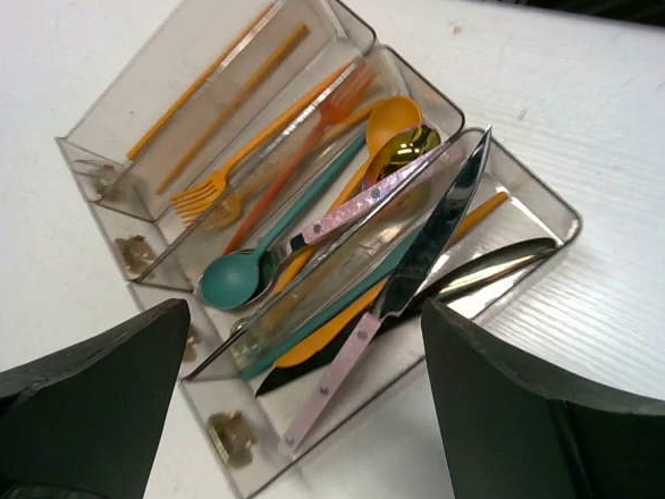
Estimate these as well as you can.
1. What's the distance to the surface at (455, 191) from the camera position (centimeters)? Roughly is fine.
24cm
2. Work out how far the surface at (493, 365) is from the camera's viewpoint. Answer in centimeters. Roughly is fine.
9cm
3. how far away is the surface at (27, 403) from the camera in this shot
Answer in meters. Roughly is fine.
0.07m
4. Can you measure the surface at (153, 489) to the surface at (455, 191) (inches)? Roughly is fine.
12in
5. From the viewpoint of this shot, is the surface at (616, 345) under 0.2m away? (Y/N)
N
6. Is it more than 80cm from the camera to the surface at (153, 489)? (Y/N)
N
